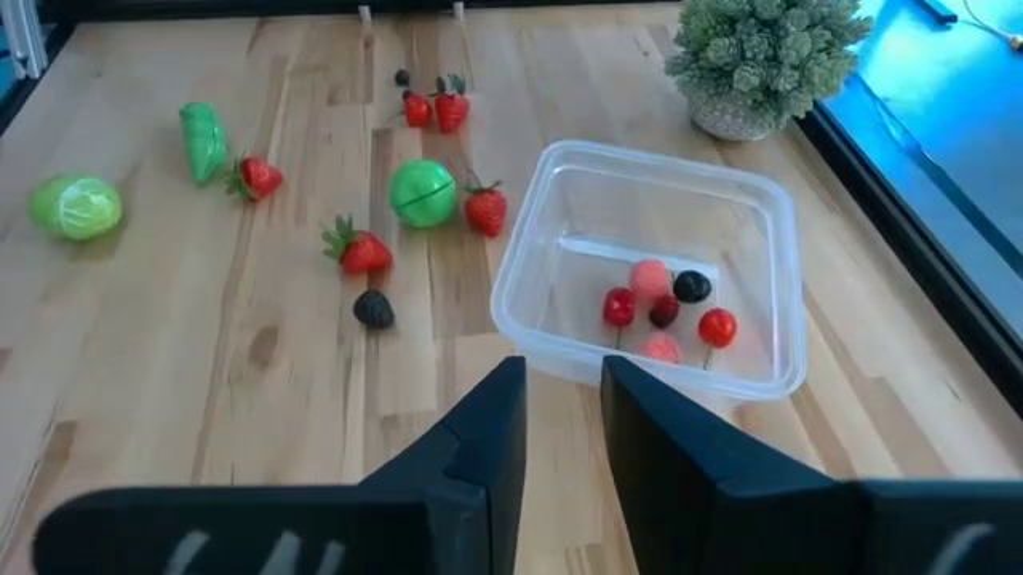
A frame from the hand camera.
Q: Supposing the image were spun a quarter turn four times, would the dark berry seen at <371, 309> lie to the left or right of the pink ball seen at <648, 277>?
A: left
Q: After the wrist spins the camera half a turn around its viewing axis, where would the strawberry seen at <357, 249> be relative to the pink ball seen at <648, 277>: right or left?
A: right
